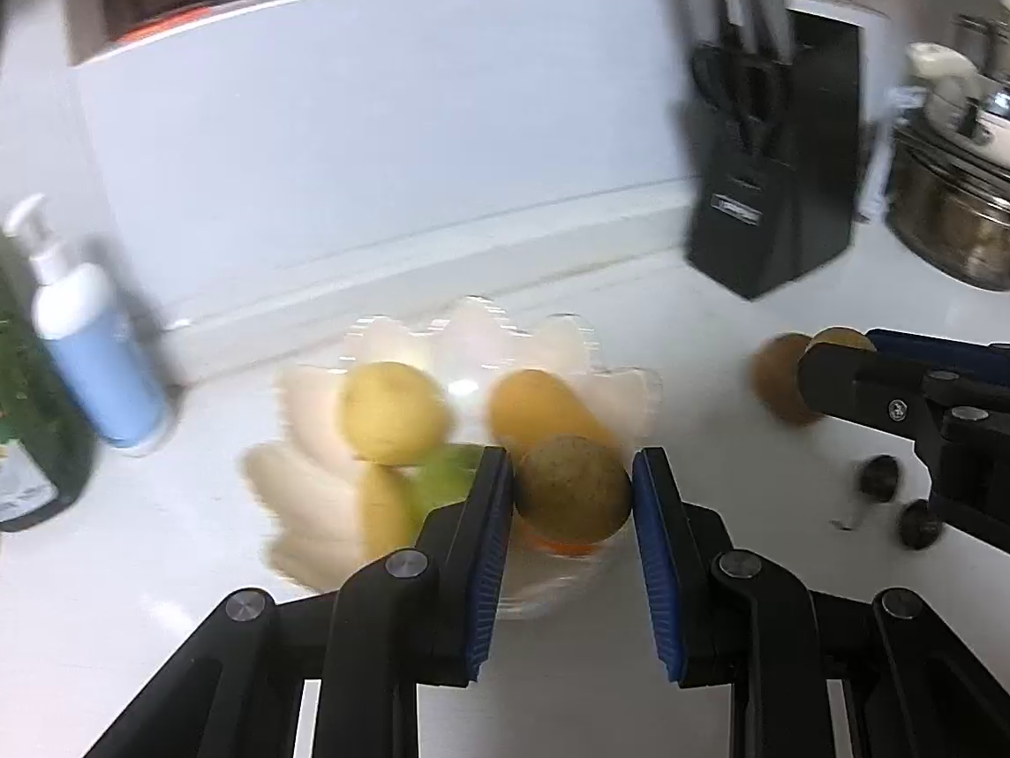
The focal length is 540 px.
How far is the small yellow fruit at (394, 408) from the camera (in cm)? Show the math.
Physical span ≈ 5.2 cm
Endpoints: (392, 362), (398, 465)
Span in pixels = sqrt((398 - 392)^2 + (465 - 362)^2) = 103 px
Depth = focal length * physical span / span in pixels = 540 * 5.2 / 103 = 27.3 cm
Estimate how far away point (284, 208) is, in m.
0.327
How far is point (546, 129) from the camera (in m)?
0.391
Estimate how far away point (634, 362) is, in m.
0.371
